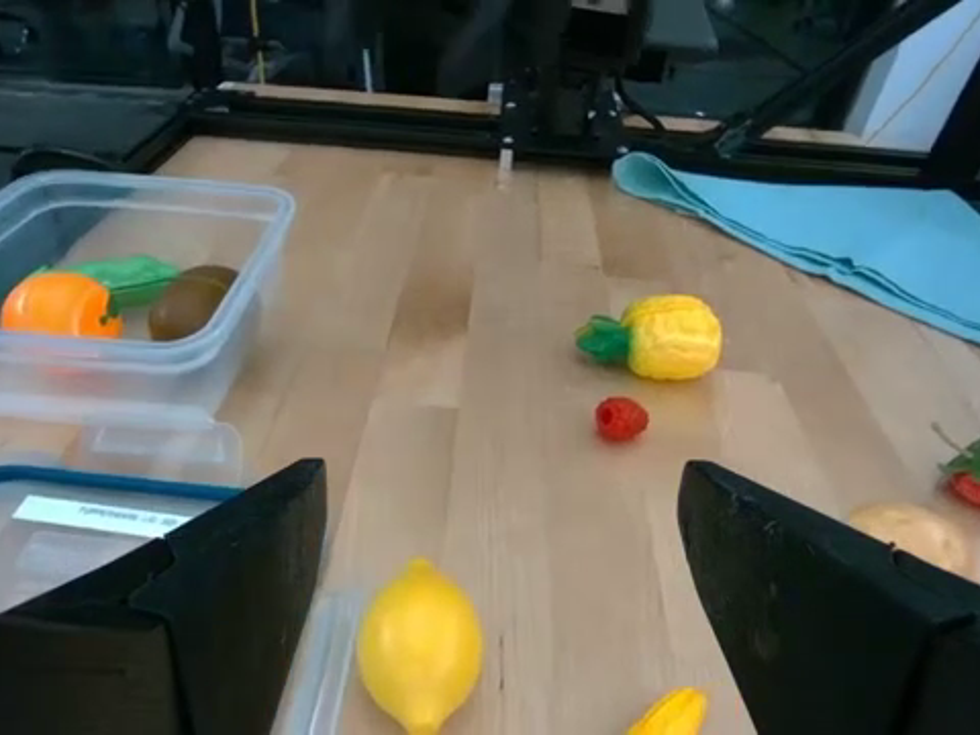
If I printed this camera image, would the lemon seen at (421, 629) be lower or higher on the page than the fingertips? lower
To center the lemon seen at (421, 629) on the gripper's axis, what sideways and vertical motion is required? 19 millimeters to the left; 93 millimeters down
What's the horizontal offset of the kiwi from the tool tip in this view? 146 millimeters to the left
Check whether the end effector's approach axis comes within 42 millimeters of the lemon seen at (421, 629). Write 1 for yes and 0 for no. 0
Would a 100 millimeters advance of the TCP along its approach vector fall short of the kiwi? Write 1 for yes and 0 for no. 1
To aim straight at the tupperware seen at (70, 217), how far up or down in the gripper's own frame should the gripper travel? 8 millimeters up
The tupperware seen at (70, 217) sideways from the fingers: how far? 245 millimeters to the left
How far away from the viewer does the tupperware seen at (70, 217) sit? approximately 407 millimeters
